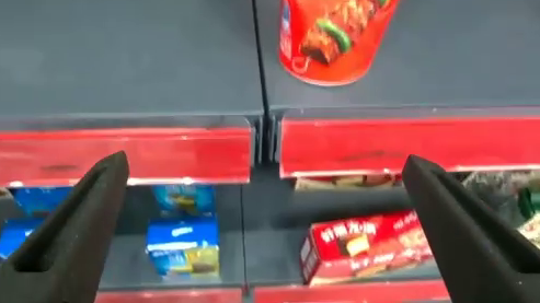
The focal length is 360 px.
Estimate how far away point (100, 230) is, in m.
0.099
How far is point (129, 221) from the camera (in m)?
0.606
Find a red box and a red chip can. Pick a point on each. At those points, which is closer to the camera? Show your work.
Red box: pixel (359, 246), depth ~ 49.5 cm
Red chip can: pixel (337, 11), depth ~ 19.6 cm
Comparison: 19.6 < 49.5
Closer: red chip can
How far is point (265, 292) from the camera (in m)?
0.566
